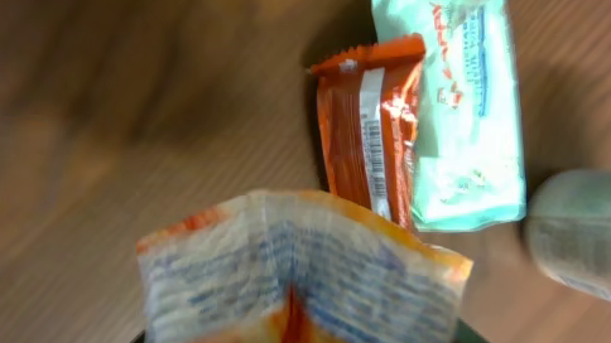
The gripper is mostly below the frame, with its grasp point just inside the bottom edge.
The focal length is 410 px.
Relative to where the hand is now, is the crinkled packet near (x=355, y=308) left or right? Right
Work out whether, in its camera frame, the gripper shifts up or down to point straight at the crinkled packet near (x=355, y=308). Up
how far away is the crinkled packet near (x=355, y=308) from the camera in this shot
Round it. About 7 centimeters
